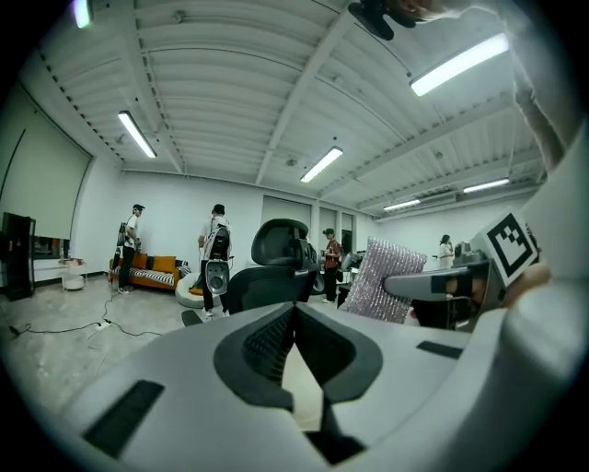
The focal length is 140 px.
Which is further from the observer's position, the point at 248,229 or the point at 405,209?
the point at 405,209

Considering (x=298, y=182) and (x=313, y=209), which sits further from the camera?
(x=313, y=209)

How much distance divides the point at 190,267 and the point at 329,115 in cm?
398.5

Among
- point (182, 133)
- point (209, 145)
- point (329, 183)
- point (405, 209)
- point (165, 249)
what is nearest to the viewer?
point (182, 133)

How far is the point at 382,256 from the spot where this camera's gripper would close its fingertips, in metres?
0.135

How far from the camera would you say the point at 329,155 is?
198.0 centimetres

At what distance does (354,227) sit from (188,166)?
553.3 centimetres

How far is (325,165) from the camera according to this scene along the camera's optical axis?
7.399 feet

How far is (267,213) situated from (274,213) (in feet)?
0.701

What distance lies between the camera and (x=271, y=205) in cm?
384.5

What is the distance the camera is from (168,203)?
2680 millimetres

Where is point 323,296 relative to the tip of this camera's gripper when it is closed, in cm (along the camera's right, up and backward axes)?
(71.9, -145.9, -306.7)

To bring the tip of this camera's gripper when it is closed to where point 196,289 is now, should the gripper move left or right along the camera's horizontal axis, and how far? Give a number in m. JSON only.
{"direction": "left", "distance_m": 1.756}

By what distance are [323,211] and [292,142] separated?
2.705m

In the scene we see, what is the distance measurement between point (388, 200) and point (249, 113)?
419.2 cm

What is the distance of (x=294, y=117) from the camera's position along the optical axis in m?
1.643

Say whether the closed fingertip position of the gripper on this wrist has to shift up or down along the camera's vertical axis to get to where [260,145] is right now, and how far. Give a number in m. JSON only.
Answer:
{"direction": "up", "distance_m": 1.653}

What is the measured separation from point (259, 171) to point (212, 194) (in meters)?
1.396

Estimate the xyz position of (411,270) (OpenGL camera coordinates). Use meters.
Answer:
(0.157, -0.048, -0.149)

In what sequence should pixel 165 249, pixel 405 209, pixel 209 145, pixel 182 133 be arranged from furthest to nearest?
pixel 405 209 > pixel 165 249 > pixel 209 145 > pixel 182 133

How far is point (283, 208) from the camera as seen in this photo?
3989mm

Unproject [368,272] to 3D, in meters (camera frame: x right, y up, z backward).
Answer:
(0.102, -0.052, -0.172)

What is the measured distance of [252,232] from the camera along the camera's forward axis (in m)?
3.458

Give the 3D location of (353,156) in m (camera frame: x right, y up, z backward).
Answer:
(1.167, 1.518, -2.362)

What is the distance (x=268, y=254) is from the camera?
48.5cm

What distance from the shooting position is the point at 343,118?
5.108 feet

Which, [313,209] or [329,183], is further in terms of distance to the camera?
[313,209]
